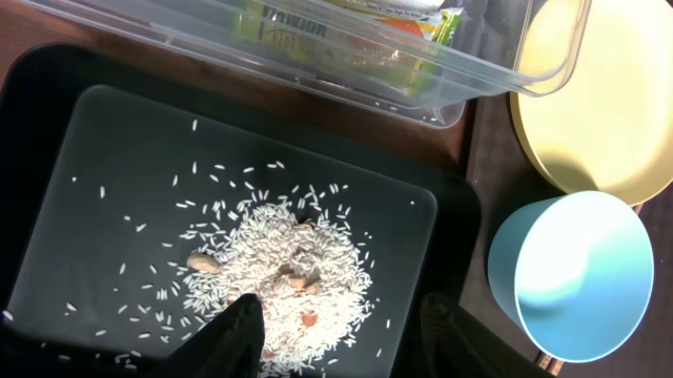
Operator: How would the gripper need to translate, in its own coordinates, for its tips to touch the tub at (317,63)? Roughly is fine.
Robot: left by 1 cm, up by 5 cm, forward by 16 cm
Operator: Which direction, left or right, aligns the end effector with the rice at (276,239)?
Robot: left
Operator: Advance the TCP 5 cm along its approach direction: would it remain short of the rice at (276,239)?
Robot: yes
